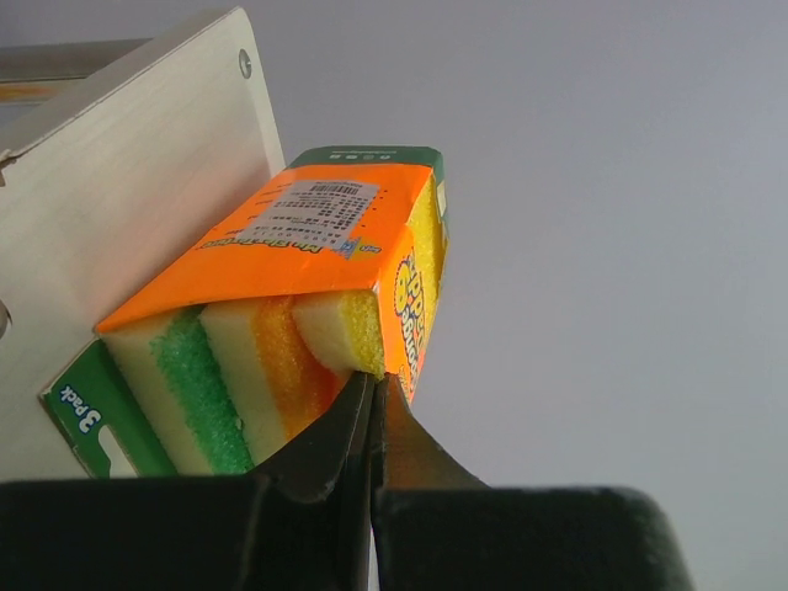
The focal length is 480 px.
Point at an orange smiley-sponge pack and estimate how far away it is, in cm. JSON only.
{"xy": [313, 288], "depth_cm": 12.4}
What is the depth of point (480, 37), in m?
0.406
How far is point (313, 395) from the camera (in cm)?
13.6
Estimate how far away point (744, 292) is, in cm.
51.6
